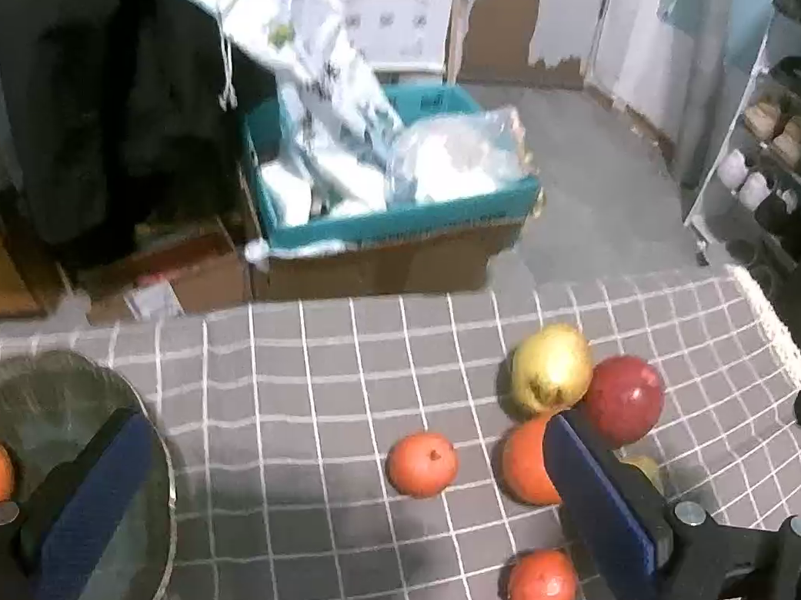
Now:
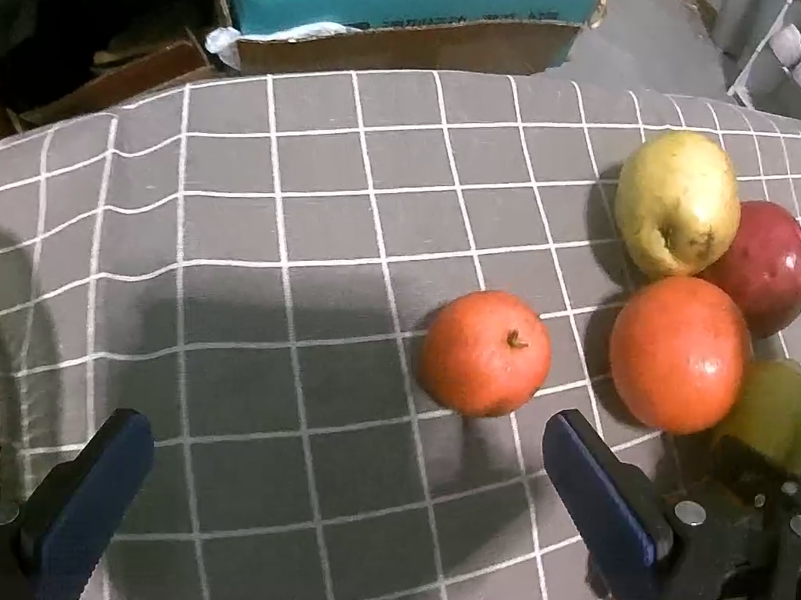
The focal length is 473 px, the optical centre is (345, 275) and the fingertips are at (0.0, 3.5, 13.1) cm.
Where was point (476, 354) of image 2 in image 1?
[413, 464]
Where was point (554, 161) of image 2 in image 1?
[476, 349]
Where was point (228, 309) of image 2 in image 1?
[284, 443]
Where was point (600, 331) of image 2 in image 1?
[499, 450]
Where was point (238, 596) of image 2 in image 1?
[288, 589]
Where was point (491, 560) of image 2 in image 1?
[433, 578]
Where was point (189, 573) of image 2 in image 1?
[263, 575]
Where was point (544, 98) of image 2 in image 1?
[471, 306]
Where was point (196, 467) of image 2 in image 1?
[270, 523]
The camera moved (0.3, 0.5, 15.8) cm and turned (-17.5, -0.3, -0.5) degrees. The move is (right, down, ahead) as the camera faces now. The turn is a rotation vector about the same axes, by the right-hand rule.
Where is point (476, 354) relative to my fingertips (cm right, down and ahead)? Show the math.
Same point in image 1: (413, 464)
Lens distortion: small
Corrected for the turn = (413, 464) rotated by (17.5, 0.3, 0.5) degrees = (410, 311)
Parallax in x = 410 − 476 = -66 px
Pixels from centre = 410 − 345 = 65 px
Depth = (focal length × move right − pixels from centre × move ahead) ÷ parallax = (473 × 0.3 − 65 × 15.8) ÷ (-66) = (141.9 − 1027) ÷ (-66) = -885.1 ÷ (-66) = 13.4 cm
Right of the camera ≈ 3.9 cm
Down from the camera ≈ 2.4 cm
From the fingertips = (right, down, depth) − fingertips = (3.9, 2.4, 13.4) − (0.0, 3.5, 13.1) = (3.9, -1.1, 0.3) cm
Between the fingers? maybe
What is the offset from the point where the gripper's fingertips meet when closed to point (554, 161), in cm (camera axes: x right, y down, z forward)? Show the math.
Same point in image 1: (476, 349)
Lens distortion: too large to triangulate
Estimated depth ≈ 21.9 cm
Right of the camera ≈ 10.6 cm
Down from the camera ≈ -5.8 cm
From the fingertips = (right, down, depth) − fingertips = (10.6, -5.8, 21.9) − (0.0, 3.5, 13.1) = (10.6, -9.3, 8.8) cm
Between the fingers? no
